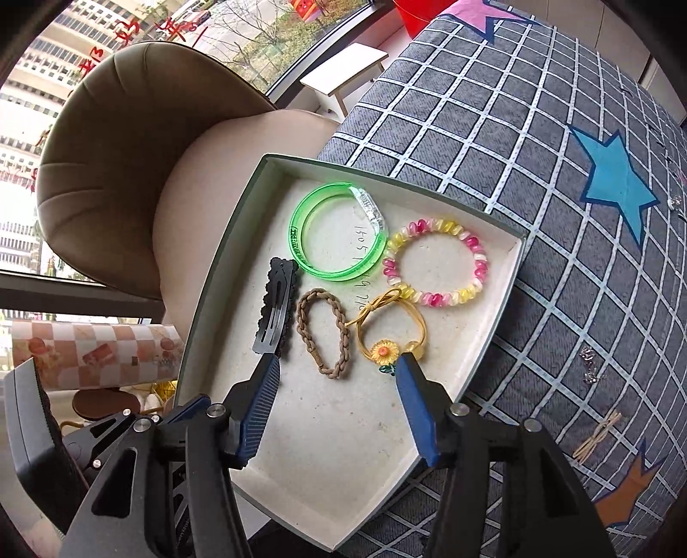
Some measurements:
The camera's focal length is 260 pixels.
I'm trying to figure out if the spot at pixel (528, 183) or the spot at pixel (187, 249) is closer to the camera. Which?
Of the two, the spot at pixel (528, 183) and the spot at pixel (187, 249), the one nearest the camera is the spot at pixel (528, 183).

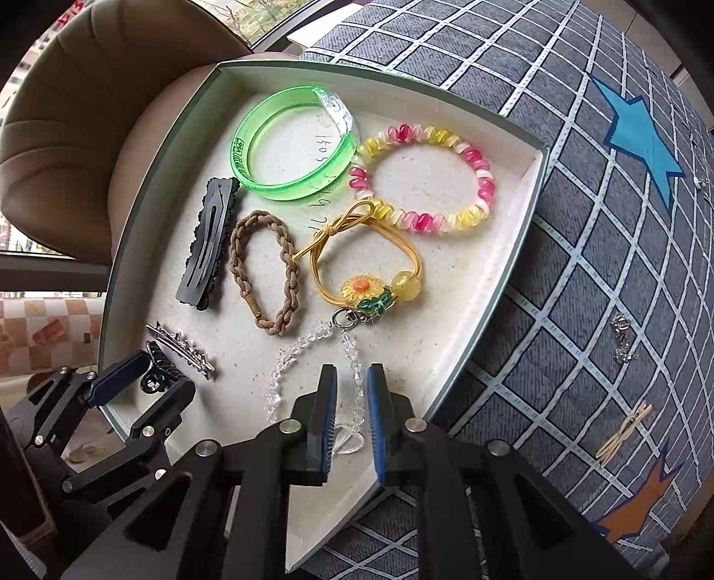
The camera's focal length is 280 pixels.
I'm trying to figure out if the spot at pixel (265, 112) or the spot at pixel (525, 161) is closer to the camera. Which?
Of the two, the spot at pixel (265, 112) and the spot at pixel (525, 161), the one nearest the camera is the spot at pixel (525, 161).

